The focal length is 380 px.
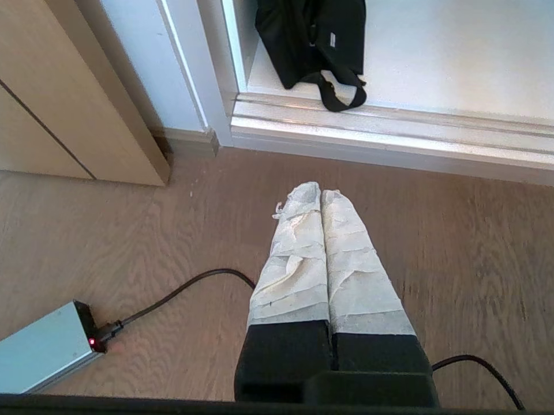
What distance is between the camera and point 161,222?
79.3 cm

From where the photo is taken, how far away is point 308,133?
0.794 metres

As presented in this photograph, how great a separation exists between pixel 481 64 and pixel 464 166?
0.830 feet

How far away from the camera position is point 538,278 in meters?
0.714

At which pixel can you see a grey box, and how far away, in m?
(23,357), 0.639 m

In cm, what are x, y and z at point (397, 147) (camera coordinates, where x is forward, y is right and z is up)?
(78.0, 25.3, 12.6)

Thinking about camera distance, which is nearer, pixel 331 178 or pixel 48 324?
pixel 48 324

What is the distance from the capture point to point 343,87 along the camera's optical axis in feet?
2.651

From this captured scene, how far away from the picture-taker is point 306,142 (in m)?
0.813

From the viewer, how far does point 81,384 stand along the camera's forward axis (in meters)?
0.666

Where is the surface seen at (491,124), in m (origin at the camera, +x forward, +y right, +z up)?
(0.780, 0.454, 0.175)

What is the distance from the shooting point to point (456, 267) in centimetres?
72.9

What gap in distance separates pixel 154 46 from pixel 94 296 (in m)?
0.481

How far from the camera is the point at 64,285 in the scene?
2.437ft

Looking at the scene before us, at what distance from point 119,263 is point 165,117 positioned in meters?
0.312

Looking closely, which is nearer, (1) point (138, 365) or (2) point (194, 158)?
(1) point (138, 365)

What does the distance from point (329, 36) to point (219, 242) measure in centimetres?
50.6

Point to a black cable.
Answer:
[179,289]
